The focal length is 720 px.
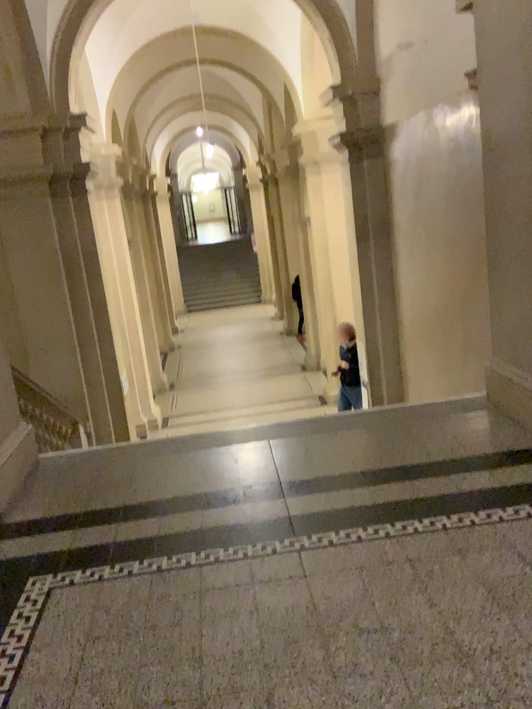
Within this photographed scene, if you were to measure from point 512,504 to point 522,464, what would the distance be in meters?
0.43

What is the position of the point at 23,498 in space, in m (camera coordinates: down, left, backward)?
(0.75, 1.26, -3.74)

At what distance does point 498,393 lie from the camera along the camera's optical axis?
162 inches

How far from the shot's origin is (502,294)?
12.9 feet

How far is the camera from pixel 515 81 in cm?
359

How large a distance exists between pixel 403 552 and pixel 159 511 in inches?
48.4

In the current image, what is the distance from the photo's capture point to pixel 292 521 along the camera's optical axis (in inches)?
122

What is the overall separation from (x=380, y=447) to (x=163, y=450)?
4.13 feet

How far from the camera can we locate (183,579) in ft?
9.12

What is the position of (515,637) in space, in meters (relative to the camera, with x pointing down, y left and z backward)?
(0.86, -0.76, -2.20)

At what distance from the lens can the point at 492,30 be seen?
378cm

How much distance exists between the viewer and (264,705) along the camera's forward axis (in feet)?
6.71

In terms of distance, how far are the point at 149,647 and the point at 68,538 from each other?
104 cm

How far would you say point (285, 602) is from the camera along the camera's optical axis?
2.54 metres

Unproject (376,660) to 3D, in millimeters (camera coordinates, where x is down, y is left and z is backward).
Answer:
(923, -333, -2177)

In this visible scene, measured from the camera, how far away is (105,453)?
4.30m
